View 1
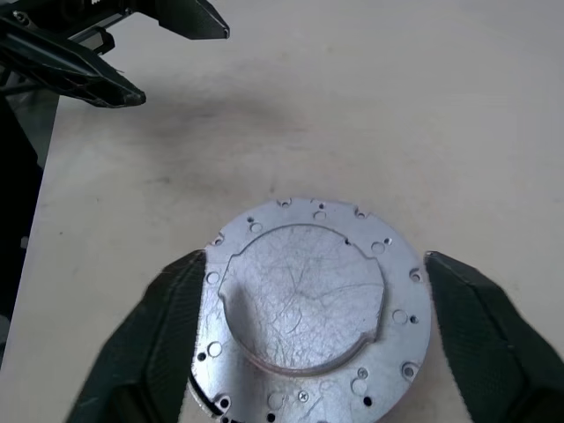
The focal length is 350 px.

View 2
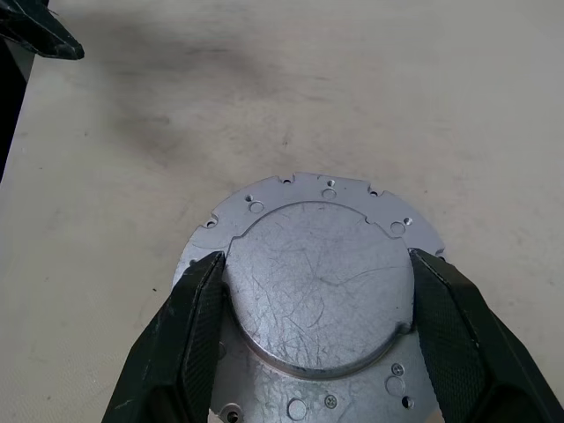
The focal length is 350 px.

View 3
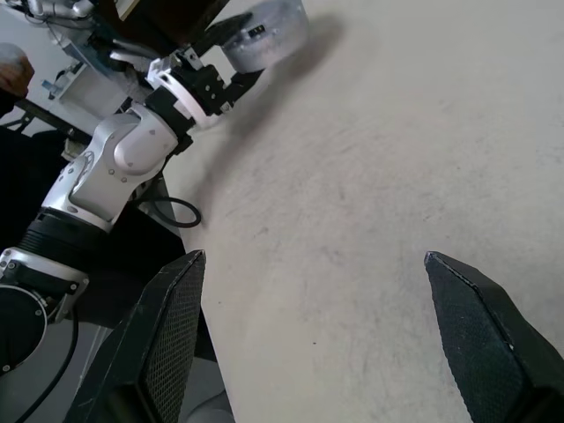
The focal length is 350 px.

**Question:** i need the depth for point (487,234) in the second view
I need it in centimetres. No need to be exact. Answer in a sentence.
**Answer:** The camera is 15 cm from point (487,234) in the second view.

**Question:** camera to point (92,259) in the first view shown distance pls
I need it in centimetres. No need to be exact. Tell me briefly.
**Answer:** Roughly 19 cm from the viewpoint.

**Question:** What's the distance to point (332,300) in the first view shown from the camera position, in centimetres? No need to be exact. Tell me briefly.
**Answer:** Estimated at 11 cm.

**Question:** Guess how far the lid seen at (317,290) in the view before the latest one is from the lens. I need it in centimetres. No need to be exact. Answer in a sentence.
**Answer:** The lid seen at (317,290) in the view before the latest one sits about 9 cm away.

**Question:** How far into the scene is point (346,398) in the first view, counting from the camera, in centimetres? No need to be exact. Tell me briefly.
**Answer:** About 10 cm from the camera.

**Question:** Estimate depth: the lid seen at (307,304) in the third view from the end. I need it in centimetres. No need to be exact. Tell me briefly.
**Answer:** About 11 cm from the camera.

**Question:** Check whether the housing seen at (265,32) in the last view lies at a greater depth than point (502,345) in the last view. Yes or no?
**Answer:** Yes.

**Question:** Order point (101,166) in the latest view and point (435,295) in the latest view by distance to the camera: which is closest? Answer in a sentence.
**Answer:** Point (435,295) in the latest view is the nearer one.

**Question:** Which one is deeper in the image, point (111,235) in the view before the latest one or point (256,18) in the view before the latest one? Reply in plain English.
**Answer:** Looks like point (256,18) in the view before the latest one.

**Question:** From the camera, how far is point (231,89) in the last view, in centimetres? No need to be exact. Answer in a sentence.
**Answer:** Its depth is about 32 cm.

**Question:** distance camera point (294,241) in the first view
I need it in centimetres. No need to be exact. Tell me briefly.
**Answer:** Roughly 13 cm from the viewpoint.

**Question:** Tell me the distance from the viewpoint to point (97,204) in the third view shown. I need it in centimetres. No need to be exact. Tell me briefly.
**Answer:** Close to 29 cm.

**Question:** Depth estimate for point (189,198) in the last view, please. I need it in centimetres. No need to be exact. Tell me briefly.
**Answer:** Somewhere near 37 cm.

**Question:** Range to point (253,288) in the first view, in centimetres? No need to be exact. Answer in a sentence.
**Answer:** That's 12 cm.

